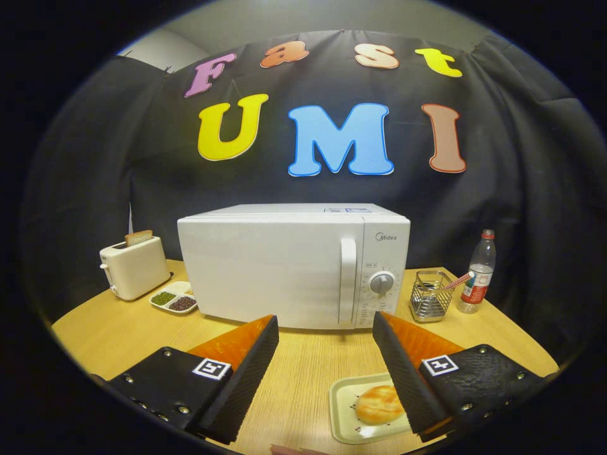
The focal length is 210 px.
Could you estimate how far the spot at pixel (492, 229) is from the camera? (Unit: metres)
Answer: 0.459
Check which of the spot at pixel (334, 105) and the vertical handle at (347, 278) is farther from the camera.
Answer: spot at pixel (334, 105)
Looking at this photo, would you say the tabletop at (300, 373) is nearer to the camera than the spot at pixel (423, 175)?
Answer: yes
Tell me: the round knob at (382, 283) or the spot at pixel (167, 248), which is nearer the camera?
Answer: round knob at (382, 283)
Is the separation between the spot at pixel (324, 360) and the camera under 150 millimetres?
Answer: no
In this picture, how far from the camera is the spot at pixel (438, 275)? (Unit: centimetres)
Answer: 41.5
